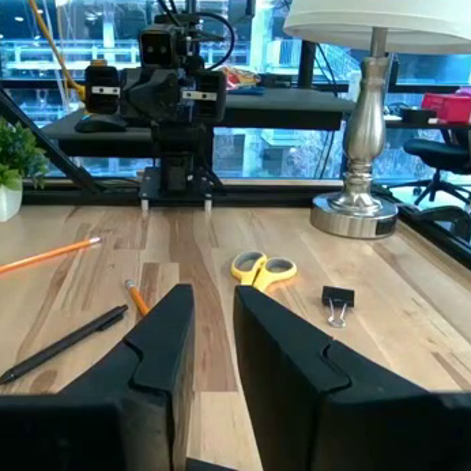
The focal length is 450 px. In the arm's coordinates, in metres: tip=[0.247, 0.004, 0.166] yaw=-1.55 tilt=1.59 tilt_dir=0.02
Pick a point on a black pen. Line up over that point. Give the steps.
Black pen: pixel (112, 316)
Where the gripper would land: below the image
Error right in the image ≈ -0.068 m
Error up in the image ≈ 0.281 m
Image right, in the arm's axes = (cos(yaw), sin(yaw)) = (cos(-1.55), sin(-1.55)) = (0.021, -1.000)
Image up, in the arm's axes = (-sin(yaw), cos(yaw)) = (1.000, 0.021)
Move = error right × image right + error up × image up = -0.068 × (0.021, -1.000) + 0.281 × (1.000, 0.021) = (0.280, 0.074) m
New position = tip + move = (0.247, 0.004) + (0.280, 0.074) = (0.527, 0.078) m
Length of the move = √(0.280² + 0.074²) = 0.290 m
Lined up already (within 0.02 m)? 0.290 ≥ 0.02, so no
